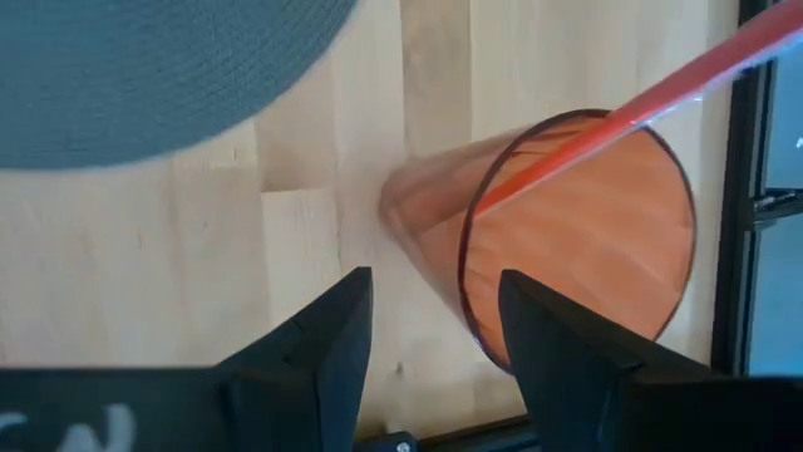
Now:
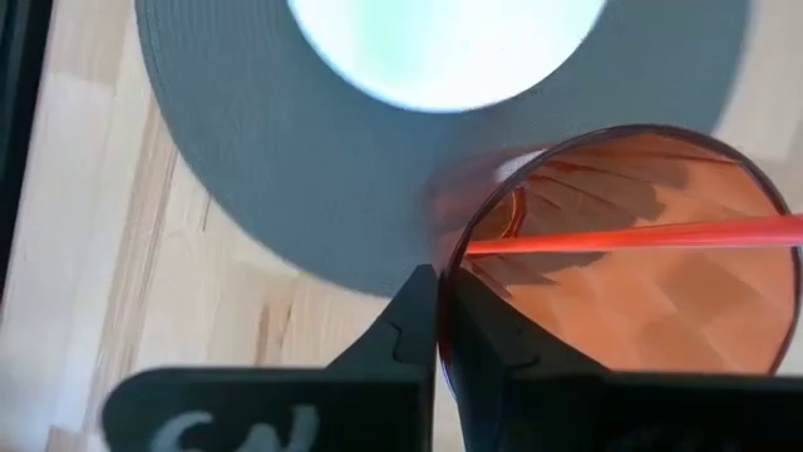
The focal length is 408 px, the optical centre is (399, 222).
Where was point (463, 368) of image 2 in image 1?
on the gripper
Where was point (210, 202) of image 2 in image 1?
out of view
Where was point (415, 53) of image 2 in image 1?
out of view
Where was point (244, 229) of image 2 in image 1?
out of view
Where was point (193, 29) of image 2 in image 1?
out of view
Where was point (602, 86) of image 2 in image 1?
out of view
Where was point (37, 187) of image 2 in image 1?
out of view
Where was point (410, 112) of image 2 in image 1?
out of view
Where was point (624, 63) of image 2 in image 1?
out of view
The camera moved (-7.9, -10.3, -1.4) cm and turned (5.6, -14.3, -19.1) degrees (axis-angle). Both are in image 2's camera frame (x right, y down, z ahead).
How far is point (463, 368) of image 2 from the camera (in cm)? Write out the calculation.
Match in image 1: it moves with the camera, so can't triangulate
Depth ≈ 8.2 cm
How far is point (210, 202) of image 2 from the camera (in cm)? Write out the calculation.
Match in image 1: out of view, so can't triangulate
Depth ≈ 27.9 cm
